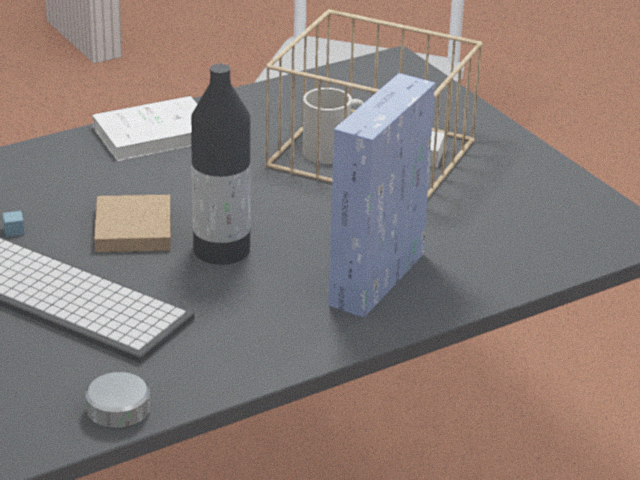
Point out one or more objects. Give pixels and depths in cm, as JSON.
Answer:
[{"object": "box", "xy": [380, 193], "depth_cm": 232.5}, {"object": "keyboard", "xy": [86, 303], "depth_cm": 239.3}]

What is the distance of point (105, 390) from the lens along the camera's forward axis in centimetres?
218.6

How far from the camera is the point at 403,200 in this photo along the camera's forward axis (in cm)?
241.2

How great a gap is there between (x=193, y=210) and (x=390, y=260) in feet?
1.02

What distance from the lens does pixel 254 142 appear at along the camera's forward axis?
284.1 centimetres

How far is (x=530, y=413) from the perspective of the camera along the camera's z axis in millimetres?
3504

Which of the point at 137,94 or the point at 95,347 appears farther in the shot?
the point at 137,94

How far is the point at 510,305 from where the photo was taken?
8.004 ft

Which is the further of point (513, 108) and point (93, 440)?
point (513, 108)

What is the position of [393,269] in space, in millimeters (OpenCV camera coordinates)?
(109, 44, 2455)

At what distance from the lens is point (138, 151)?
9.138ft

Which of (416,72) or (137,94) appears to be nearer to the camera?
(416,72)

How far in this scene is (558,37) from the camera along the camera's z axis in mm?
5088

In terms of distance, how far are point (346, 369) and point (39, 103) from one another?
8.333ft

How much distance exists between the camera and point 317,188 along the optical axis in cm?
271.4

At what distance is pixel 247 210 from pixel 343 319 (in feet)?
0.77

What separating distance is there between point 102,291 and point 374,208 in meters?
0.42

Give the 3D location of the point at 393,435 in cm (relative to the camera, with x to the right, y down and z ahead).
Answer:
(15.3, 40.7, 343.1)
